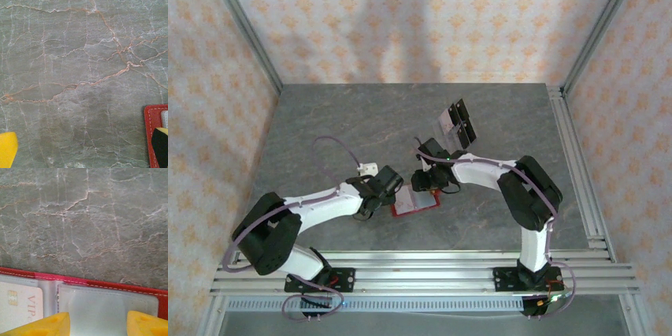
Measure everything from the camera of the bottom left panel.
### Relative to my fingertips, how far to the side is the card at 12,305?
Left: 67 mm.

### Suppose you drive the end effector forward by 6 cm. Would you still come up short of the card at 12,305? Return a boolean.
False

